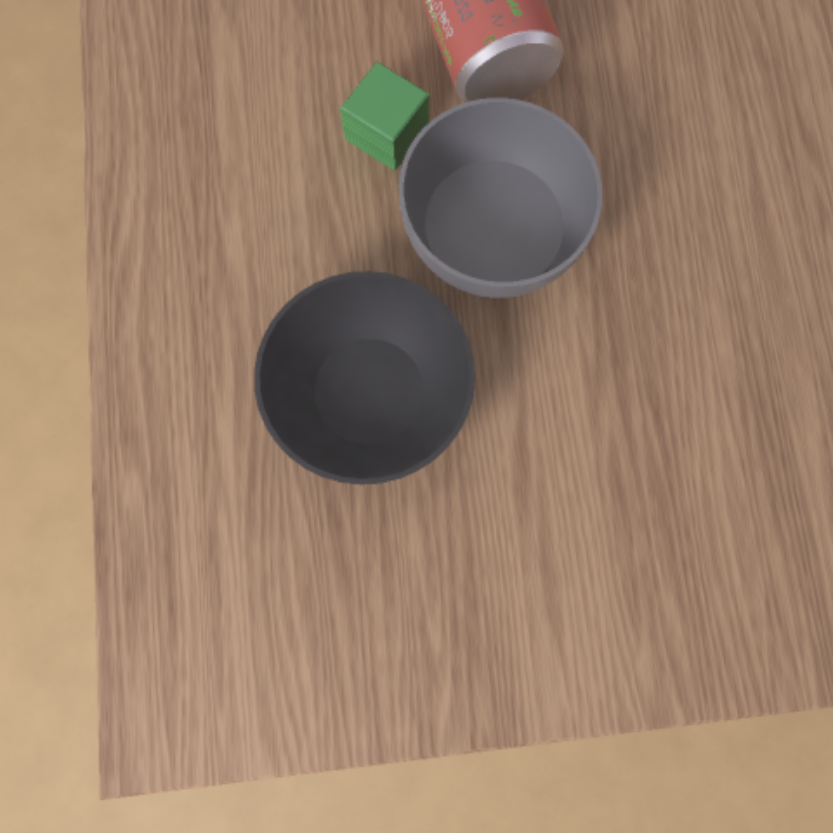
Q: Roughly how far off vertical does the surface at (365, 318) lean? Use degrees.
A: approximately 44 degrees
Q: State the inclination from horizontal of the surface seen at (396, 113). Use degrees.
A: approximately 1 degree
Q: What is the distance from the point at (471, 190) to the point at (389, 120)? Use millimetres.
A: approximately 63 mm
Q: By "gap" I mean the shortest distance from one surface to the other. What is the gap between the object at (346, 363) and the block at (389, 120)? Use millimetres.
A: approximately 79 mm
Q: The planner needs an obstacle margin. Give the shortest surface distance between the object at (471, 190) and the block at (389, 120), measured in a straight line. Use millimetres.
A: approximately 13 mm
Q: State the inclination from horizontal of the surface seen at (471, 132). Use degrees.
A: approximately 75 degrees
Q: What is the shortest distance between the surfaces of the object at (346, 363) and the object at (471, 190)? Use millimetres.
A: approximately 12 mm
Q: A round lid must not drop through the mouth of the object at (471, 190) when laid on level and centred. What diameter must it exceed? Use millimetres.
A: approximately 106 mm
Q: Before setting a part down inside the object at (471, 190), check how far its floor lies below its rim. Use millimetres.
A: approximately 44 mm
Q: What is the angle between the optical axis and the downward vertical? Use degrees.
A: approximately 12 degrees
